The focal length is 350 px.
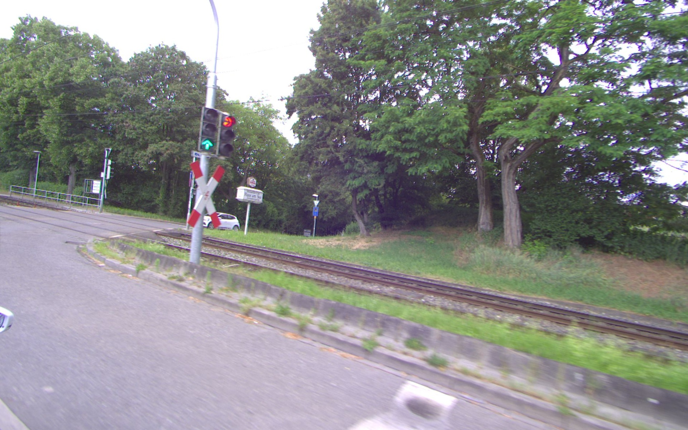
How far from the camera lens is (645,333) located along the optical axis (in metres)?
9.08

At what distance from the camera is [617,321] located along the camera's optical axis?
9.48 metres

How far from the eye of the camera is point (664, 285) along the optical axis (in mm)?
12108

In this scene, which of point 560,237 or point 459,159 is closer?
point 560,237

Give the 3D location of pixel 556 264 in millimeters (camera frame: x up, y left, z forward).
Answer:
(-1527, -8476, 14194)

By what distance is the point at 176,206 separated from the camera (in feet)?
104

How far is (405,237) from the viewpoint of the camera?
21.1 m

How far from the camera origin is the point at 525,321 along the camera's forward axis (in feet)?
28.0

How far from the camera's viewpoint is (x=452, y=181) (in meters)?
29.1

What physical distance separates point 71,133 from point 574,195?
36552 millimetres

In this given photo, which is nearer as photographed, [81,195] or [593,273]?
[593,273]

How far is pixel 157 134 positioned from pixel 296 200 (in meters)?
22.5

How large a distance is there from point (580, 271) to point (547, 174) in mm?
4622

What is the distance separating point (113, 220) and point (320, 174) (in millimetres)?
12197

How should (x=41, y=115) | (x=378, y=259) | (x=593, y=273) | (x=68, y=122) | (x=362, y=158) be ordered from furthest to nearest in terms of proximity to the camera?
(x=41, y=115) > (x=68, y=122) > (x=362, y=158) > (x=378, y=259) > (x=593, y=273)

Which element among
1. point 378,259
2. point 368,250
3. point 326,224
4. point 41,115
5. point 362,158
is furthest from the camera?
point 326,224

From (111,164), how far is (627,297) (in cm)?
2897

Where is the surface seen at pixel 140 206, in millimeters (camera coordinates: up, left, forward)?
(1564, 18930, 32580)

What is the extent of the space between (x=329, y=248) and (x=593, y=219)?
471 inches

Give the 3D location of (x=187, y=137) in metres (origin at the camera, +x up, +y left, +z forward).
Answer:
(7.32, 13.73, 30.76)

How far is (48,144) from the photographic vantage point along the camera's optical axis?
1281 inches

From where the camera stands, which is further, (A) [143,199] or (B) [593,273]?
(A) [143,199]

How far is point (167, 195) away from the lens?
32.5 meters
